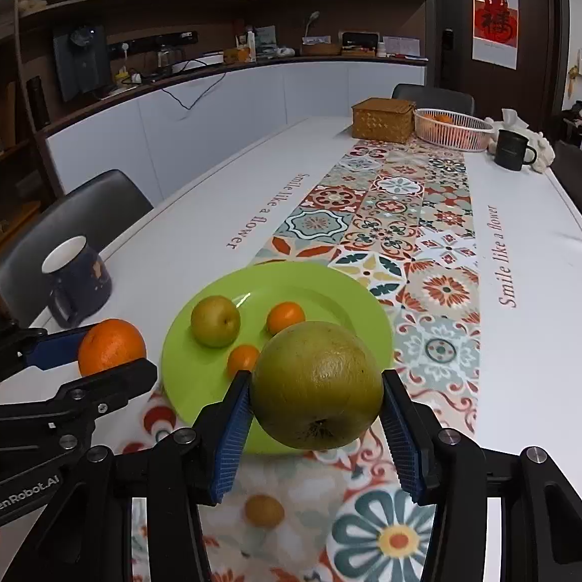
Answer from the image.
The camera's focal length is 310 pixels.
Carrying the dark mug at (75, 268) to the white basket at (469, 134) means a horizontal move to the right in the frame.
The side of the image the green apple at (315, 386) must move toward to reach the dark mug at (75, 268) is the left.
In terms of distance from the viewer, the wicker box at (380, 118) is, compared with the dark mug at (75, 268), farther.
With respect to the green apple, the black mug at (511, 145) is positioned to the right in the frame.
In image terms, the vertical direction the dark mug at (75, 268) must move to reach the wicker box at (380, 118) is up.
